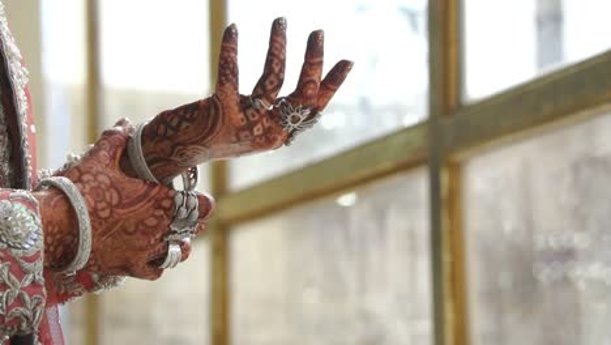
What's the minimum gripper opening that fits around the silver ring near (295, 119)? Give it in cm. Something like 2.8 centimeters.
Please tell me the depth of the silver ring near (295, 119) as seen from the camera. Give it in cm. The camera is 137.0 centimeters from the silver ring near (295, 119).
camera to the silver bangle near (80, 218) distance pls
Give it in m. Maybe 1.357 meters.
